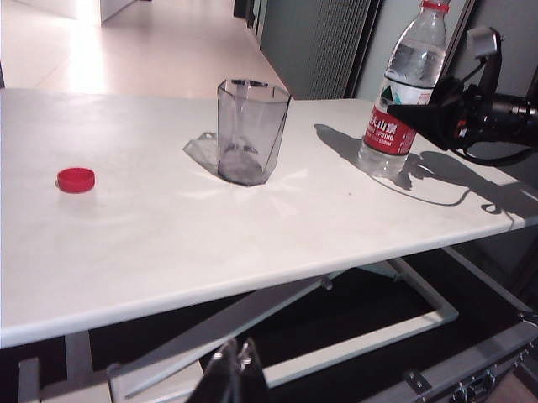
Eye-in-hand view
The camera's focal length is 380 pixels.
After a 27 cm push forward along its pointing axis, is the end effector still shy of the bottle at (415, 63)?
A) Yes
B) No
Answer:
A
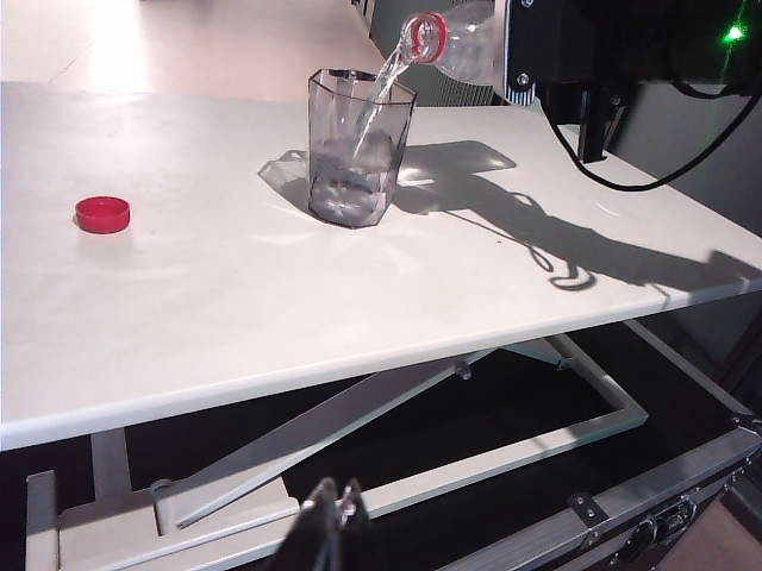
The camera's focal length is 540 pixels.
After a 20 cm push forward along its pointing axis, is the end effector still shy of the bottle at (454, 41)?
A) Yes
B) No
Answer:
A
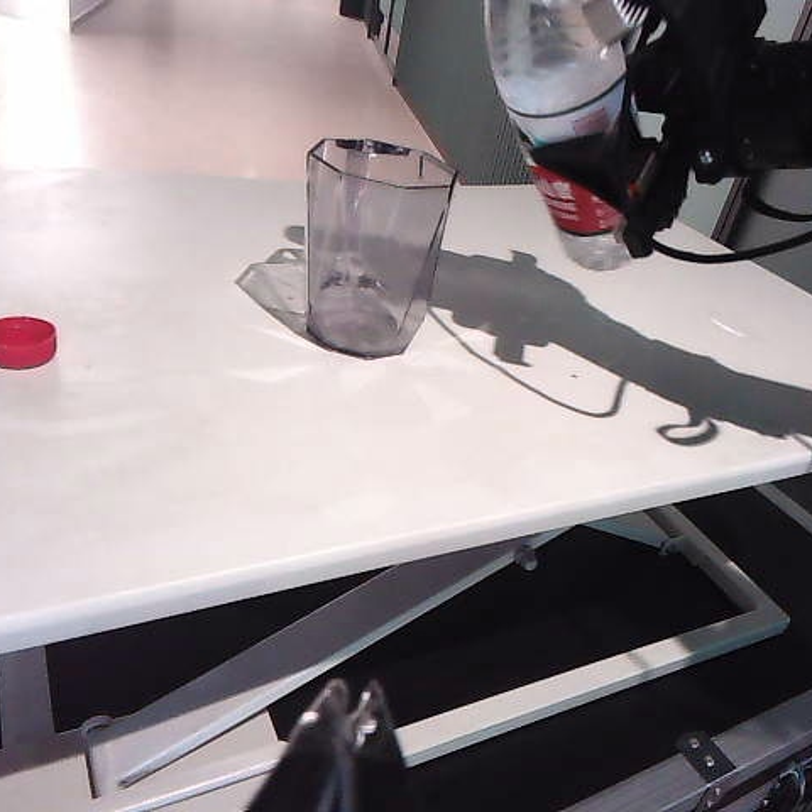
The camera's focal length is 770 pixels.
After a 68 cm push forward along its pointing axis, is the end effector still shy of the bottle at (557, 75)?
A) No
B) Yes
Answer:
A
